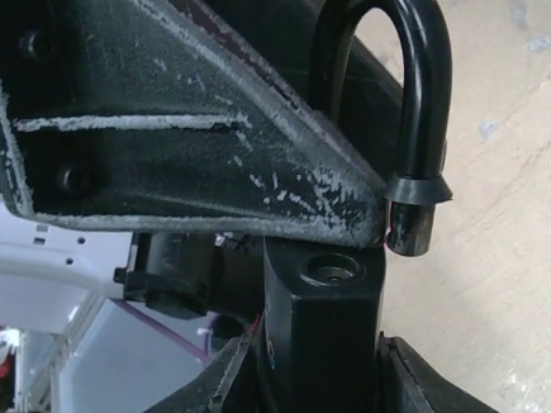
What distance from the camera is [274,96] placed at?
0.350 feet

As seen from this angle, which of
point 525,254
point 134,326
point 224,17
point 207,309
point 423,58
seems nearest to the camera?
point 423,58

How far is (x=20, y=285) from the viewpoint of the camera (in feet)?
3.422

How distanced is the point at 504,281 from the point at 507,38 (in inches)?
7.30

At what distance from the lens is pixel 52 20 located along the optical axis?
0.125m

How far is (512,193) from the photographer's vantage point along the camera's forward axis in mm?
360

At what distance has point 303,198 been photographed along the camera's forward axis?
11.1 cm

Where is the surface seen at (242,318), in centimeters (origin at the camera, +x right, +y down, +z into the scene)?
(-3.1, 10.9, 53.6)

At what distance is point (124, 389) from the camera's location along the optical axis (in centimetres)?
75.4

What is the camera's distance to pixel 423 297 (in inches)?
15.57

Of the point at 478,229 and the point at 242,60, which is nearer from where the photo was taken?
the point at 242,60

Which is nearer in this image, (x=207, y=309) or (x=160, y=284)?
(x=160, y=284)

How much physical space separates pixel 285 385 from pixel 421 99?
0.061m

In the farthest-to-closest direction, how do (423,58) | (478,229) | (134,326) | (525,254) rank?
(134,326) → (478,229) → (525,254) → (423,58)

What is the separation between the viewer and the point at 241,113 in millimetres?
110

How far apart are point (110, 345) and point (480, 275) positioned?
0.633m

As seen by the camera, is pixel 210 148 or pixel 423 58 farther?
pixel 210 148

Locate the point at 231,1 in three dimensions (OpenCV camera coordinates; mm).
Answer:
(-10, -50, 138)

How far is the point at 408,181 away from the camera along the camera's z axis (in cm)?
10.4

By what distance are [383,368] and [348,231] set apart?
0.095 feet

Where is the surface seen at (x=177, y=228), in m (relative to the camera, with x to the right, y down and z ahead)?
(-0.021, 0.005, 0.124)

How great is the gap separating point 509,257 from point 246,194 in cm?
28.2

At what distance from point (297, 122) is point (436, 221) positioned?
0.325 m
